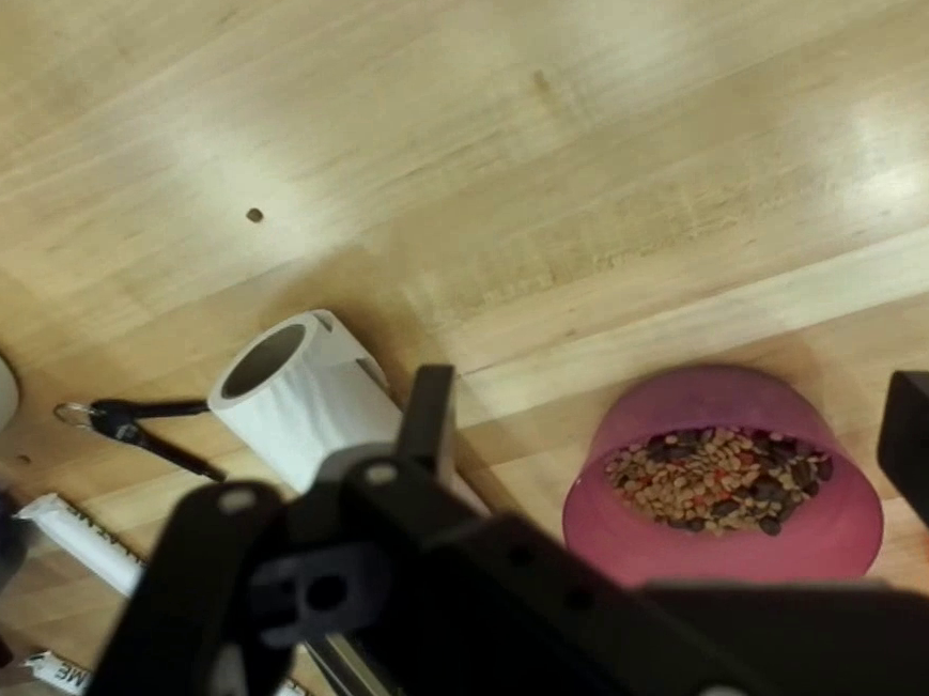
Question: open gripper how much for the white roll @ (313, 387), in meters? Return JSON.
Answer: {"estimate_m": 0.055}

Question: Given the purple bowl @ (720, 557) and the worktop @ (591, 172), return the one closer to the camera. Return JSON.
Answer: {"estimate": "worktop"}

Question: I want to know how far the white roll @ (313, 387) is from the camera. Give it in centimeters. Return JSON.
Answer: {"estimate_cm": 28.3}

